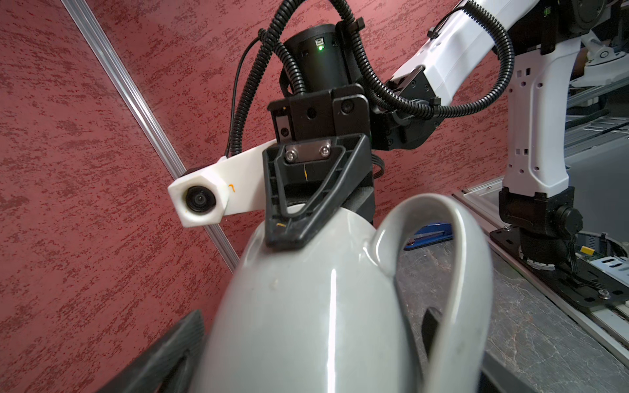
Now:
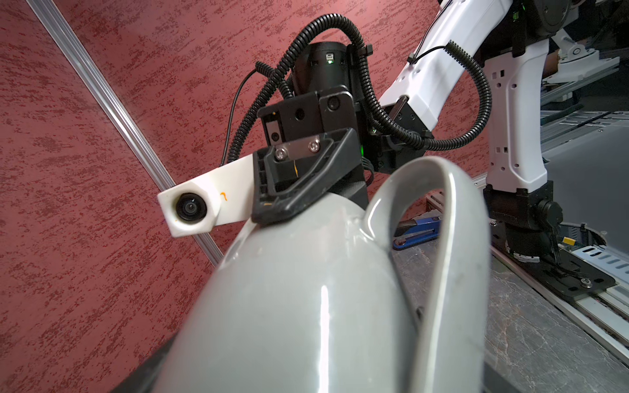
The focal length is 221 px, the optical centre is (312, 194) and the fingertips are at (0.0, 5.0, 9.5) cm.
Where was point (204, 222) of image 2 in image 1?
[213, 214]
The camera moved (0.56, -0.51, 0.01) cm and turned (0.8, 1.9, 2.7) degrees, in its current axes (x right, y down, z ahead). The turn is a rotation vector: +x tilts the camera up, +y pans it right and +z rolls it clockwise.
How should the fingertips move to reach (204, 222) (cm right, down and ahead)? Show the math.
Match in image 1: (213, 214)
Lens distortion: small
Without the rotation = (213, 214) rotated by (-0.8, -1.9, -2.7) degrees = (205, 222)
Parallax in x = 205 - 204 = 1 px, too small to triangulate
Estimated depth ≈ 15.6 cm
Right of the camera ≈ -7.6 cm
Down from the camera ≈ 1.8 cm
From the fingertips = (right, down, depth) - fingertips = (-7.6, 1.8, 15.6) - (0.0, 5.0, 9.5) = (-7.6, -3.2, 6.1) cm
Is that point where the fingertips would close? no
